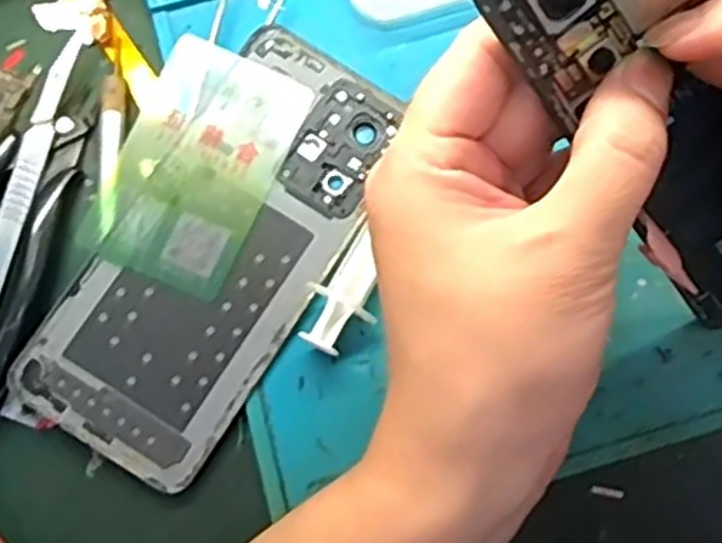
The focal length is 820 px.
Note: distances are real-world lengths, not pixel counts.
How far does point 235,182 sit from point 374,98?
2.34 inches

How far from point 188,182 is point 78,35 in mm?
81

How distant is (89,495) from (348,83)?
0.555 ft

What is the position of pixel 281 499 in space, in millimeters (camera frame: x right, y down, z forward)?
(-26, 76, 279)

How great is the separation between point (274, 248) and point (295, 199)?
0.063 feet

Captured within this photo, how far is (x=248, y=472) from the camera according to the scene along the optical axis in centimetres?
28.3

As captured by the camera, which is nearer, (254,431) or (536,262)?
(536,262)

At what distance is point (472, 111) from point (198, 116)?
127mm

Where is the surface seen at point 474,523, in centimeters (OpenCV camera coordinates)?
(2.7, 6.0, 19.6)

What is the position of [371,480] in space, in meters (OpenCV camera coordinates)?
(0.003, 0.052, 0.205)

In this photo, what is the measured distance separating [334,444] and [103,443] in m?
0.077

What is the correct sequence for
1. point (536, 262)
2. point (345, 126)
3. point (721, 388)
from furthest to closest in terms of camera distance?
1. point (345, 126)
2. point (721, 388)
3. point (536, 262)

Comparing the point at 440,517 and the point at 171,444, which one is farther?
the point at 171,444

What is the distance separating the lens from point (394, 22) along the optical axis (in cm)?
31.3

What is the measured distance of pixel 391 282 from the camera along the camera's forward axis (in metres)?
0.210

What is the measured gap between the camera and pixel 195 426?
0.938 feet

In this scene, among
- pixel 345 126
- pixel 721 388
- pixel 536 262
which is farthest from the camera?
pixel 345 126

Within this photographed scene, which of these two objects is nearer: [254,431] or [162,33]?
[254,431]

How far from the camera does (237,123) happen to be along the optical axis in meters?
0.300

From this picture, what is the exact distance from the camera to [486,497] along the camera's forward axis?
194 mm

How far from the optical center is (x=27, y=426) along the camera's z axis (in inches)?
11.54

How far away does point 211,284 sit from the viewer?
0.953 ft

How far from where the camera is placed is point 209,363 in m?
0.289
